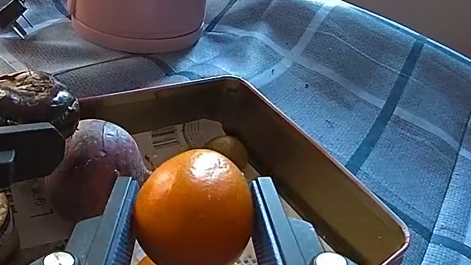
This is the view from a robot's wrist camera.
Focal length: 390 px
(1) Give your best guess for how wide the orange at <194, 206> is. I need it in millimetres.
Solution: 35
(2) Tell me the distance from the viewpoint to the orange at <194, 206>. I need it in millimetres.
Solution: 97
